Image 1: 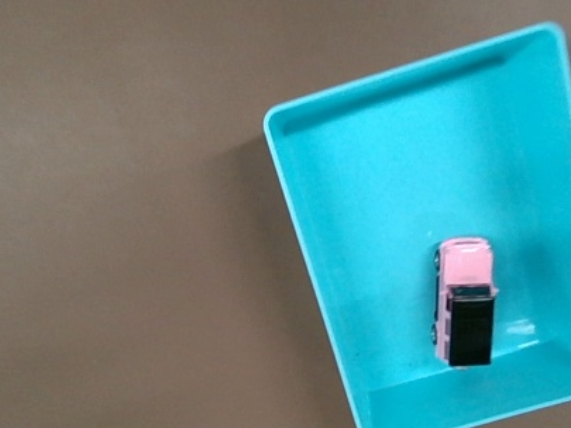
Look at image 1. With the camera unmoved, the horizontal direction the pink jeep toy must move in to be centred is left.
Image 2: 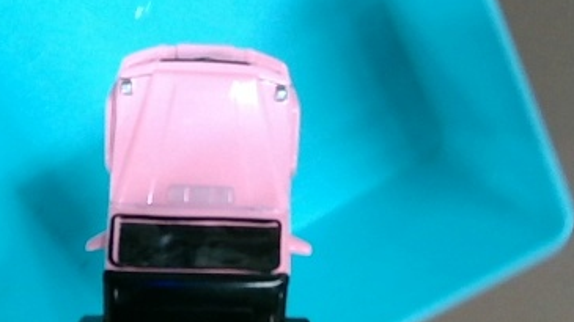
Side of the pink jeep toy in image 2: left.
